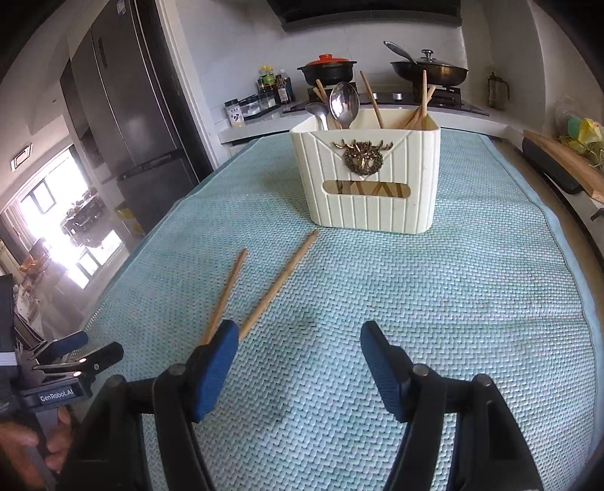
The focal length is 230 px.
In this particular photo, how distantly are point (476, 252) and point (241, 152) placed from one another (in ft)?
2.258

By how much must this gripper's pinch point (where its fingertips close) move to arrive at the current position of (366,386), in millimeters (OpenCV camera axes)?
(51, 58, 23)

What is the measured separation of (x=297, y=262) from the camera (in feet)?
0.860

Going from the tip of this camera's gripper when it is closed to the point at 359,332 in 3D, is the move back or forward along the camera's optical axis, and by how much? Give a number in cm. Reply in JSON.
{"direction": "forward", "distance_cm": 5.7}

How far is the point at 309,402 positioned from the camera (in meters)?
0.152

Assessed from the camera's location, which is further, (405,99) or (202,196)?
(405,99)

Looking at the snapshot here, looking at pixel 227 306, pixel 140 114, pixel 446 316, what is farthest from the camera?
pixel 140 114

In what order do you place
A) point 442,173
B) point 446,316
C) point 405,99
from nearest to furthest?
point 446,316
point 442,173
point 405,99

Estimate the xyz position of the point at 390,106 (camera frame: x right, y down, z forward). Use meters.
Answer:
(0.293, -0.495, 0.576)

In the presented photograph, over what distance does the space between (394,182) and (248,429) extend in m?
0.262

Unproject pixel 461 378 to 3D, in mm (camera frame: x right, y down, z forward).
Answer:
(129, 92, 132)

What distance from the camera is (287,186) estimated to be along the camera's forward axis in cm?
40.7

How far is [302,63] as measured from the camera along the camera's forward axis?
90.7 centimetres

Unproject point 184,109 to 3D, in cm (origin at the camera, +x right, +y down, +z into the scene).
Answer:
(-43.2, -57.4, 65.7)

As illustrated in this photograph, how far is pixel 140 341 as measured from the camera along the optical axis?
0.743 ft

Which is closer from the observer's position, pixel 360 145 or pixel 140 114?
pixel 360 145

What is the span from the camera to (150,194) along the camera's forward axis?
1119mm

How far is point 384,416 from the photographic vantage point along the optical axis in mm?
132

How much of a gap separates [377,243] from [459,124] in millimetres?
584

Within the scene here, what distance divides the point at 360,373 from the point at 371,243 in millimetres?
149

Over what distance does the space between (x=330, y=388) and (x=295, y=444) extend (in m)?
0.053

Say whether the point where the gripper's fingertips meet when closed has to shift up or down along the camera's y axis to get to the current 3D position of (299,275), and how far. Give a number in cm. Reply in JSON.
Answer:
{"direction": "up", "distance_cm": 2.2}

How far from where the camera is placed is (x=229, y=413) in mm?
154

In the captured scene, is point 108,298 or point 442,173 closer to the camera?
point 108,298

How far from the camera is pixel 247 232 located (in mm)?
330

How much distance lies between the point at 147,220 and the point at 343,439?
168.4 centimetres

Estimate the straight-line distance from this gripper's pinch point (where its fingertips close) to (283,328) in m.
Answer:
0.082
